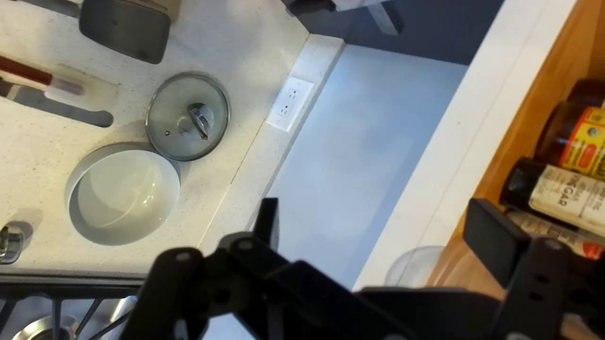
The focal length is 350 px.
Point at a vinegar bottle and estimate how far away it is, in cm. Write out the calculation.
Position in the image: (562, 193)
Endpoints: (550, 221), (568, 170)
Size in pixels = √((568 − 550)² + (221 − 170)²) = 54 px
True size ≈ 4.8 cm
Depth = focal length × true size ÷ size in pixels = 350 × 4.8 ÷ 54 = 31.1 cm
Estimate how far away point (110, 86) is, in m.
0.57
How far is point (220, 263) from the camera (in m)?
0.12
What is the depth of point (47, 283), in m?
0.61
